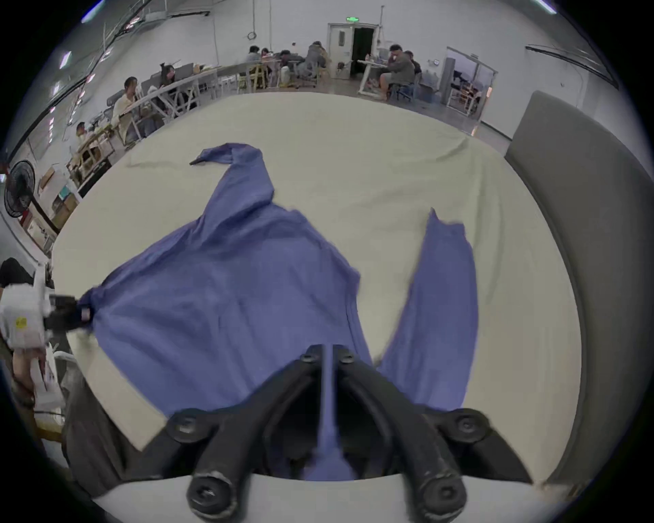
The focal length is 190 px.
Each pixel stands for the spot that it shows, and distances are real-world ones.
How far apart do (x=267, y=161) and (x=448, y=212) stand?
15.41 inches

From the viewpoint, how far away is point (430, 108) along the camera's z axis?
3.228 m

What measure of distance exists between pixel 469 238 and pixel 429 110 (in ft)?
15.590

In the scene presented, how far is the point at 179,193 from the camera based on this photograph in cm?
32.1

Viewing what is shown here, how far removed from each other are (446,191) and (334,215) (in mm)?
275

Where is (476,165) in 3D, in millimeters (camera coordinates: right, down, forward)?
(513, -328, 480)

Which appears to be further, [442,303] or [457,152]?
[457,152]

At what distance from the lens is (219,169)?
0.360 meters

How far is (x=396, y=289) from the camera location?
9.26 inches

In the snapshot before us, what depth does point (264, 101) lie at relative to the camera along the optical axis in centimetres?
73.2

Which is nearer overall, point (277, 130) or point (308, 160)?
point (308, 160)

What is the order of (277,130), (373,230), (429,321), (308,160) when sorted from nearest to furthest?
1. (429,321)
2. (373,230)
3. (308,160)
4. (277,130)

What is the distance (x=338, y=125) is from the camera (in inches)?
20.46

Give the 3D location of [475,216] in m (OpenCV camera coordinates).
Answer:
(0.318, -0.097, 0.327)

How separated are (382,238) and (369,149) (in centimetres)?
29.4

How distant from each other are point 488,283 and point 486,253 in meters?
0.065

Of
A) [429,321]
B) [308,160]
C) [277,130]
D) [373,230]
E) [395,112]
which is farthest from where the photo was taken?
[395,112]

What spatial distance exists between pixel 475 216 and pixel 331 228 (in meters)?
0.319

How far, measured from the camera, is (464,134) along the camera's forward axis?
701 mm

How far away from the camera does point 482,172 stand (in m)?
0.459

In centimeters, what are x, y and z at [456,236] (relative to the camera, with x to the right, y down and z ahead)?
(22.8, -4.4, 29.0)

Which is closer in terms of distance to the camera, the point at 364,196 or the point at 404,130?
the point at 364,196

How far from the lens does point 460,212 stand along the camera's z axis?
0.326m
